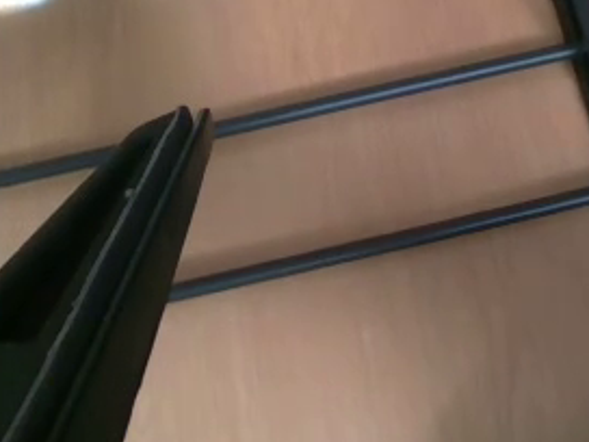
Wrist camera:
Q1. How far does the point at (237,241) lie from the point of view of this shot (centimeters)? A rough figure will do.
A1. It's about 80 centimeters away.

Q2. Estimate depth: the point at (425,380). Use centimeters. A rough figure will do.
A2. It's 73 centimeters away.

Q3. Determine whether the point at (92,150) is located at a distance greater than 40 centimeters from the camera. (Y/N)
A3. Y

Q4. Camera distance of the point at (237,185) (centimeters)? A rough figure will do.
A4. That's 81 centimeters.

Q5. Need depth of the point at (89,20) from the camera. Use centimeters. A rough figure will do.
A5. Close to 89 centimeters.

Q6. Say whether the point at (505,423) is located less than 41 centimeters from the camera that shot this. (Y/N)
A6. N

